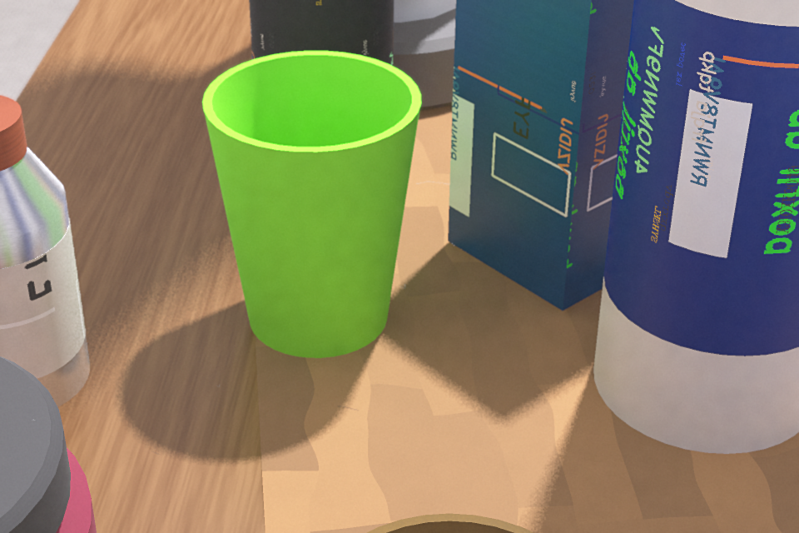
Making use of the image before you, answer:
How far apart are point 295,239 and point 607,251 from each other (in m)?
0.102

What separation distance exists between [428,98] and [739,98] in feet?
0.890

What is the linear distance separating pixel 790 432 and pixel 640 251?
0.279 feet

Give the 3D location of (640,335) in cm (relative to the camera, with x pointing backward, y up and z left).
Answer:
(-44.8, -2.2, -7.7)

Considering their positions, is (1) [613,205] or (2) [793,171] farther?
(1) [613,205]

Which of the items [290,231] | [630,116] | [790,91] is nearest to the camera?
[790,91]

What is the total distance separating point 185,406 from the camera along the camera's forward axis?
1.558 feet

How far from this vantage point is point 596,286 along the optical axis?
20.83 inches

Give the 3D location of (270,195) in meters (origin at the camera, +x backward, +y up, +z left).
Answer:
(-0.452, 0.023, 0.042)

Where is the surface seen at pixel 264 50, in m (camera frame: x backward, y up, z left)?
(-0.569, 0.087, 0.055)

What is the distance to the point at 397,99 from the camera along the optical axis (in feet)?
1.591

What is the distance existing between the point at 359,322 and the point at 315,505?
3.15 inches

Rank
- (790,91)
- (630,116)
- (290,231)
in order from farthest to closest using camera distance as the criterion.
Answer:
(290,231) > (630,116) > (790,91)

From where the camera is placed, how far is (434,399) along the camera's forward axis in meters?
0.479

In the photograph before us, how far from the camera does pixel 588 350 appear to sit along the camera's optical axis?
50.2cm

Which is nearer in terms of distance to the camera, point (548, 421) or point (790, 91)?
point (790, 91)

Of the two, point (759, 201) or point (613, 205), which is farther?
point (613, 205)

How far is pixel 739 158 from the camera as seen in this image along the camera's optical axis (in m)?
0.397

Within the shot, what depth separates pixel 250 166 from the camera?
0.448 metres

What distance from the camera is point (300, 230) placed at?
459 millimetres

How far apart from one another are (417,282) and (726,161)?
6.52 inches

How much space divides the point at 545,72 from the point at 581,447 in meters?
0.127

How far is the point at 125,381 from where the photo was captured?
0.486m
